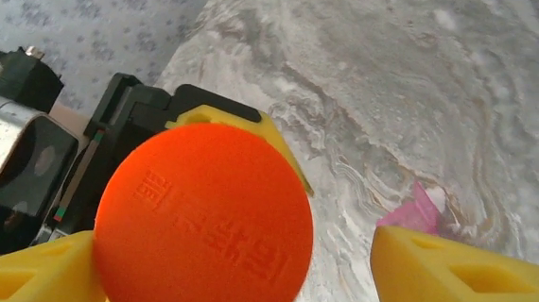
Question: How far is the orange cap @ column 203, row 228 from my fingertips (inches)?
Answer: approximately 0.7 inches

